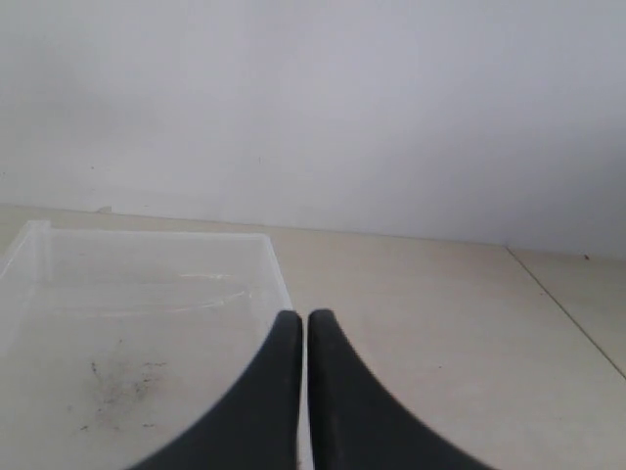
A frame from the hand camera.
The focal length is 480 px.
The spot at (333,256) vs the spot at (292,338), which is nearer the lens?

The spot at (292,338).

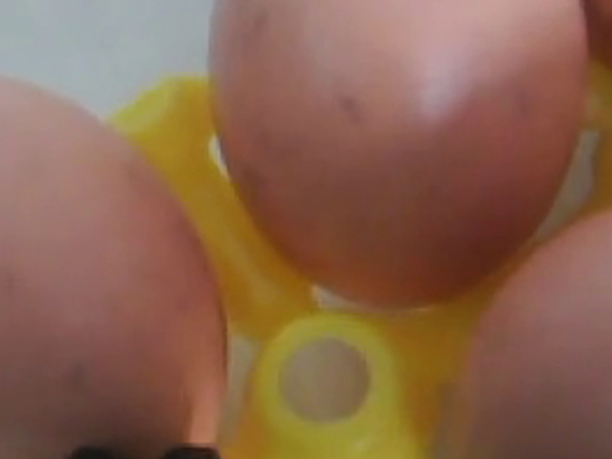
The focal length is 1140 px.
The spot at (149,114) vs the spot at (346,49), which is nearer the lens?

The spot at (346,49).

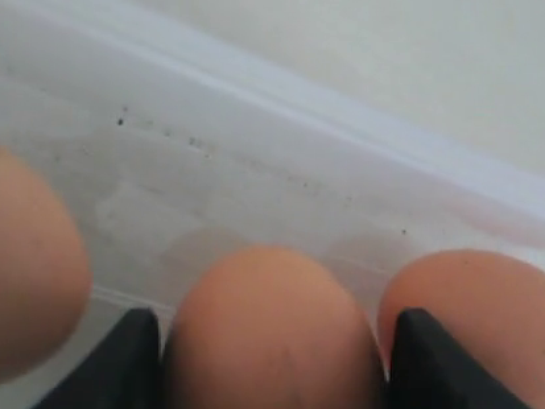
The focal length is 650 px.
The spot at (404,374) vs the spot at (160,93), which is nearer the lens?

The spot at (404,374).

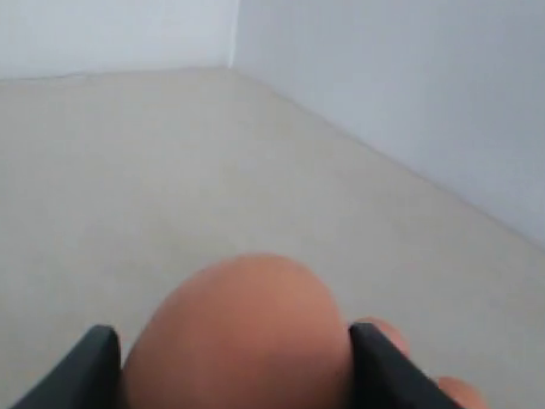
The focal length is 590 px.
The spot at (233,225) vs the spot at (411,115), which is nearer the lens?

The spot at (233,225).

